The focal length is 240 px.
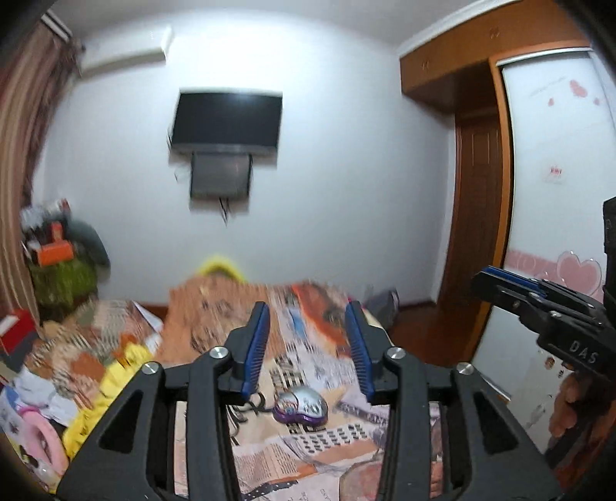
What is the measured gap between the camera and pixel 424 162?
74.77 inches

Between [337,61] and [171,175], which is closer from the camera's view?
[171,175]

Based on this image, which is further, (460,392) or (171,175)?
(171,175)

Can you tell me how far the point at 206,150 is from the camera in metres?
1.32

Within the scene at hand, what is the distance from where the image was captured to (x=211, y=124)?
4.247 feet

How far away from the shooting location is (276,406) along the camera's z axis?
0.36 m

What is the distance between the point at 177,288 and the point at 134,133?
1274mm

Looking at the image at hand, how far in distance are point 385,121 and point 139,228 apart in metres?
2.08

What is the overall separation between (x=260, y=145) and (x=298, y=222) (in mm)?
604

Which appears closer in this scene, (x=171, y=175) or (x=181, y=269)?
(x=171, y=175)

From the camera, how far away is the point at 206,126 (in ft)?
4.22

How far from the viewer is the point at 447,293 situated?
2.05m

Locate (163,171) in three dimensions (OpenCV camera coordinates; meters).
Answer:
(-0.988, -0.526, 1.322)

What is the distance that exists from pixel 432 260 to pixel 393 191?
86.3 cm

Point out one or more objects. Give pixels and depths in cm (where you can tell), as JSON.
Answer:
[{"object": "wardrobe", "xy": [558, 231]}, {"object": "TV", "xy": [227, 118], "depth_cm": 131.7}, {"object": "small heart-shaped jewelry box", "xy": [301, 409], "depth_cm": 37.0}, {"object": "patterned bed cover", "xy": [327, 447], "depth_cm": 29.8}, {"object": "red box", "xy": [17, 332]}]

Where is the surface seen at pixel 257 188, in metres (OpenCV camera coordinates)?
(-0.349, -0.412, 1.547)

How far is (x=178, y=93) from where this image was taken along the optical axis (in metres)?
1.22

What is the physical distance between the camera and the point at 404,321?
2.00 metres
